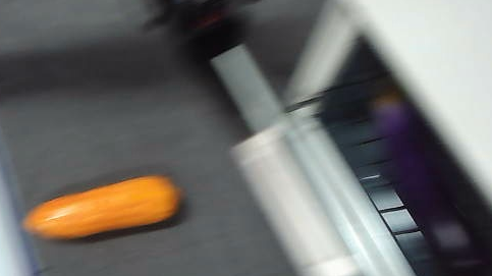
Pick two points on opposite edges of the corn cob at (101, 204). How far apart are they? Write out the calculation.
True span ≈ 4.3 cm
Opposite edges: (98, 187), (106, 232)
Span in the image = √((106 − 98)² + (232 − 187)²) = 46 px
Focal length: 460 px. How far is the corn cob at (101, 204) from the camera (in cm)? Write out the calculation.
Distance = focal length × true span / span in the image = 460 × 4.3 / 46 = 43.0 cm
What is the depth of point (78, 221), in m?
0.421
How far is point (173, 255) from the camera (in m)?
0.456
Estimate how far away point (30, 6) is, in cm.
56.5
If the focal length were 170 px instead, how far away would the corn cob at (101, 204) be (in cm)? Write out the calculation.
Distance = focal length × true span / span in the image = 170 × 4.3 / 46 = 15.9 cm
